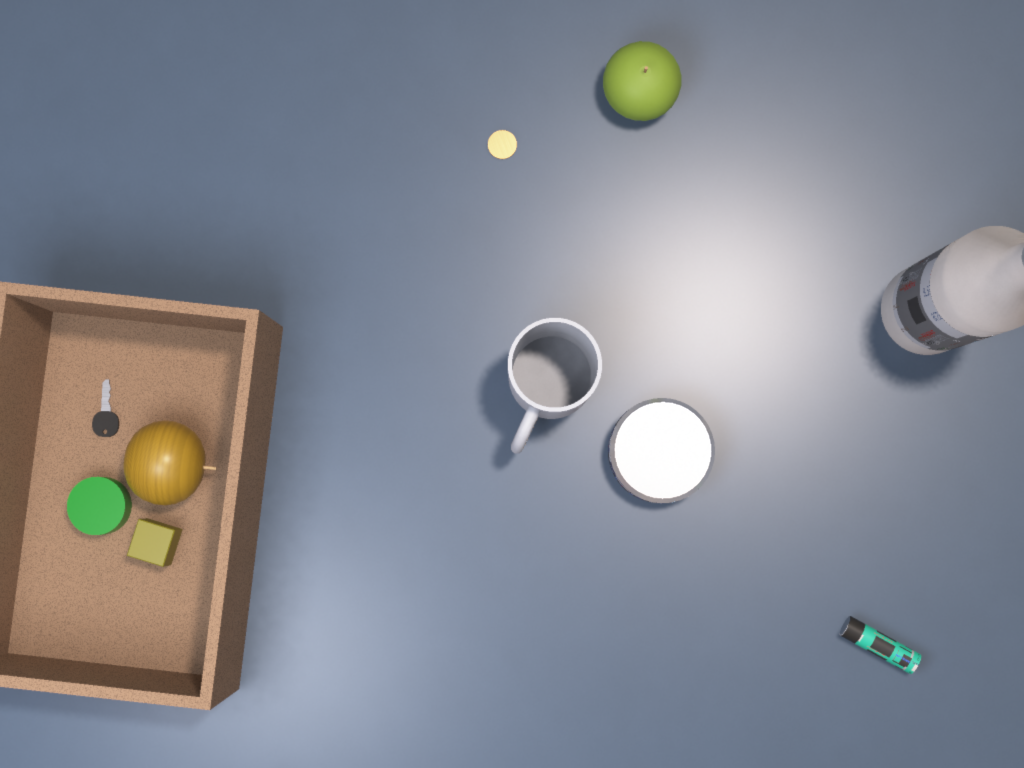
What's the spatial distance between the mug near [551, 372] and the cap near [99, 505]? [m] Roughly is fine.
Answer: 0.4 m
Is the can near [661, 450] less than 2 m from the camera? Reply YES or NO.
Answer: YES
Tell me the distance from the camera to the mug near [551, 372]. [m] Roughly is fine.
Answer: 1.3 m
In this photo, does pixel [283, 248] lie less than 2 m from the point the shot was taken from? Reply YES or NO.
Answer: YES
